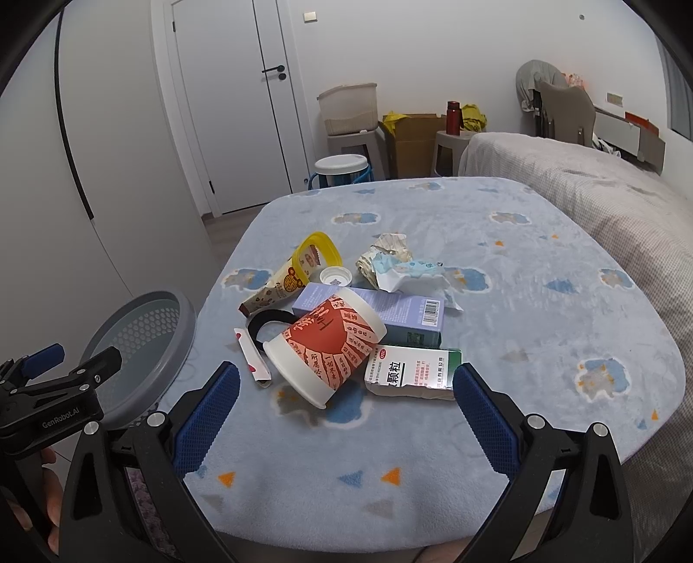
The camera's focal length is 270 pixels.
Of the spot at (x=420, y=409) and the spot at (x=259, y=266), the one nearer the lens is the spot at (x=420, y=409).
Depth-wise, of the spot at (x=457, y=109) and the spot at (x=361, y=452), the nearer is the spot at (x=361, y=452).
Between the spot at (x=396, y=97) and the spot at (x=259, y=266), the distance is 169 centimetres.
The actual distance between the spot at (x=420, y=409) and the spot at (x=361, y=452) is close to 6 centimetres.
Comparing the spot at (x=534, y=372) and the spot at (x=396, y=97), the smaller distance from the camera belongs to the spot at (x=534, y=372).
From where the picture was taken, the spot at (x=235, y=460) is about 18 centimetres away.
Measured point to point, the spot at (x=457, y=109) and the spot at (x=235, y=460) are 150 centimetres apart.
